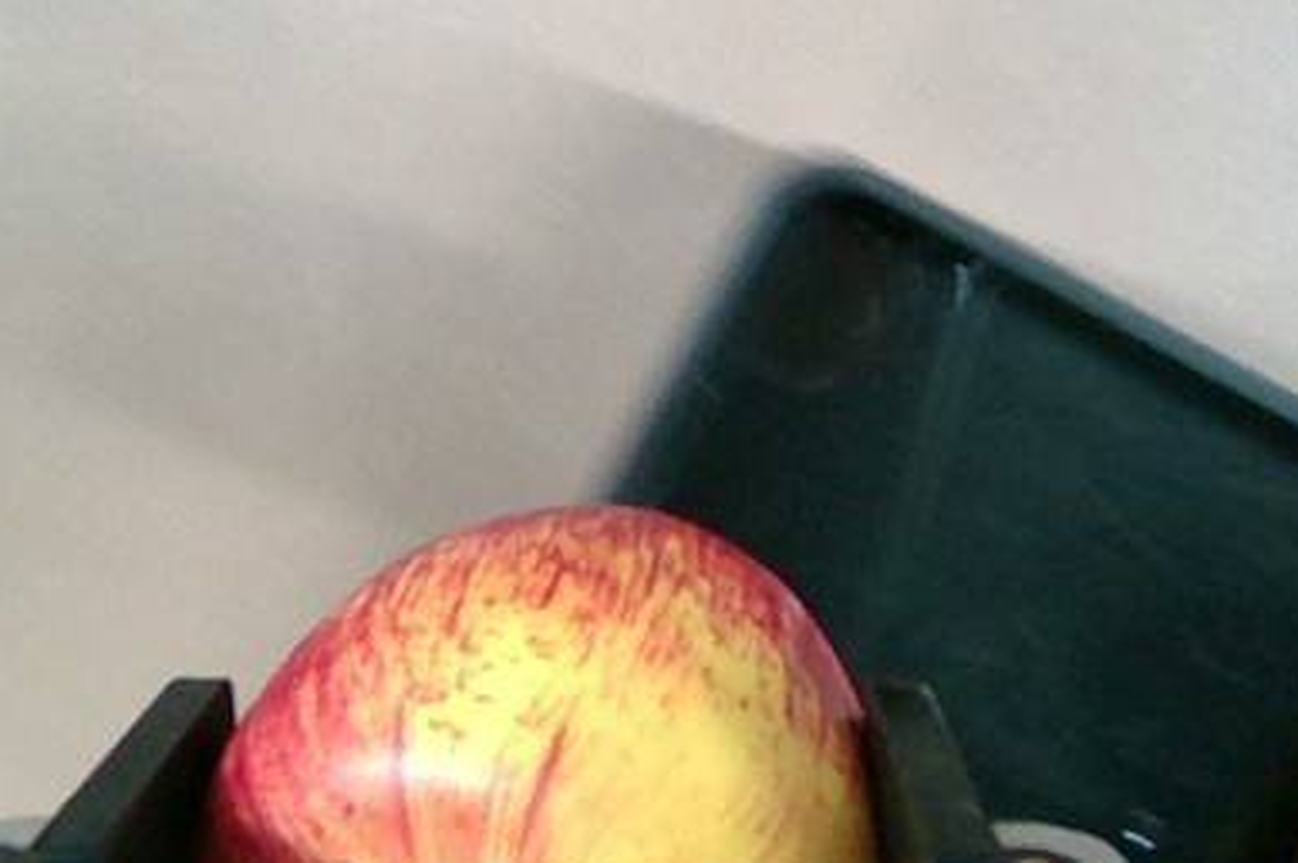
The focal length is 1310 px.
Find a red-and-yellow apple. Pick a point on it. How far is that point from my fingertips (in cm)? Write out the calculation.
Where the fingertips would meet: at (545, 771), depth ~ 16.4 cm
Red-and-yellow apple: at (544, 810), depth ~ 11.9 cm
Ahead = object depth - fingertip depth = 11.9 - 16.4 = -4.5 cm
Right of the fingertips ~ 0.3 cm
Down from the fingertips ~ -1.4 cm
Distance = sqrt(ahead**2 + right**2 + down**2) = sqrt((-4.5)**2 + 0.3**2 + (-1.4)**2) = 4.7 cm
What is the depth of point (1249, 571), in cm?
31.8
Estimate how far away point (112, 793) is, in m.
0.13
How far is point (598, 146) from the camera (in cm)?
33.4
